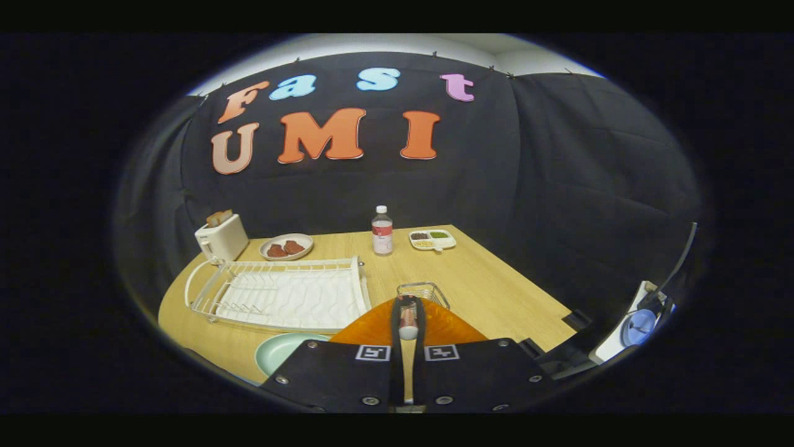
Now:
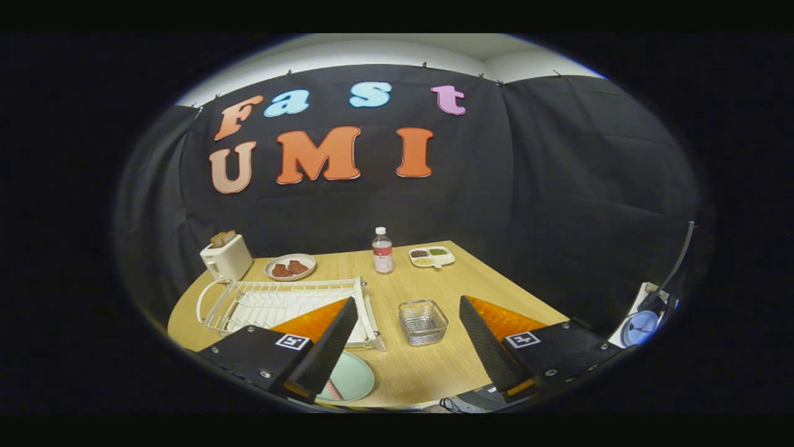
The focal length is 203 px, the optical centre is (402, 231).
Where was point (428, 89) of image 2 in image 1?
[437, 76]
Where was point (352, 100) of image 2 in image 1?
[359, 84]
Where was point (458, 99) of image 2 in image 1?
[467, 87]
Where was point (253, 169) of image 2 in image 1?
[254, 149]
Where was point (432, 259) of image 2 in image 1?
[433, 242]
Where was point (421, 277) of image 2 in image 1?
[421, 260]
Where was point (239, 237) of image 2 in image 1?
[236, 216]
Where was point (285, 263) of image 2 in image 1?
[281, 243]
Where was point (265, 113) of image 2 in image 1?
[271, 96]
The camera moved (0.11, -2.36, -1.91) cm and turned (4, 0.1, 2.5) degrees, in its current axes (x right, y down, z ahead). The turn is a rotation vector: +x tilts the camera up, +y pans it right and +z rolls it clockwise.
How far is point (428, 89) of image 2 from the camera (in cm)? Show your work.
Same point in image 1: (437, 76)
Lens distortion: too large to triangulate
Depth ≈ 70.2 cm
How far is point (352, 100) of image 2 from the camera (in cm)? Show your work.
Same point in image 1: (359, 84)
Lens distortion: too large to triangulate
Depth ≈ 65.6 cm
